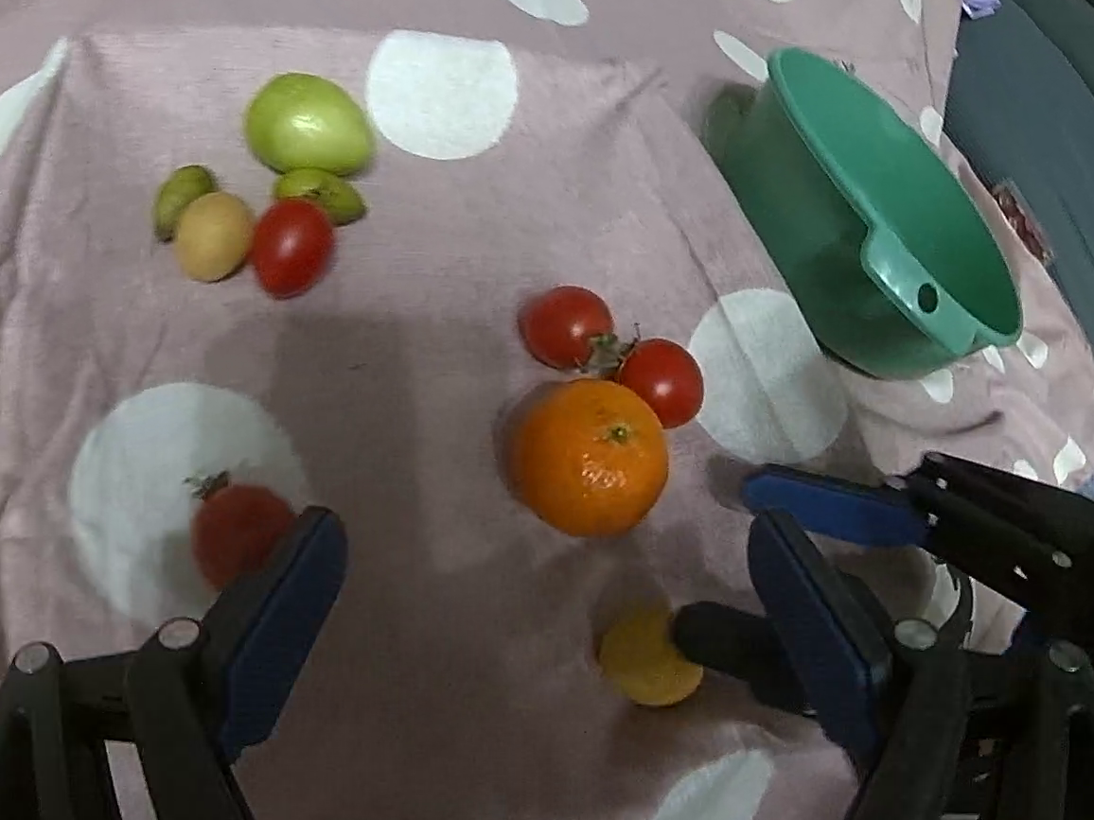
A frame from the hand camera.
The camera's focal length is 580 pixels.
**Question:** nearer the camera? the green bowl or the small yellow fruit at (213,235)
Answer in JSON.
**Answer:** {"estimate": "small yellow fruit"}

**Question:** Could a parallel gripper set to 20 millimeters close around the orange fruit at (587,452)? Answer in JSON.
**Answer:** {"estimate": false}

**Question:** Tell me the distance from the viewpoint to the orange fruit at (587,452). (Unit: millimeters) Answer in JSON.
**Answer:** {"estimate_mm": 146}

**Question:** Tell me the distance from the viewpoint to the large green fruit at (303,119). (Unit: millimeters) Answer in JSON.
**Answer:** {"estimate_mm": 172}

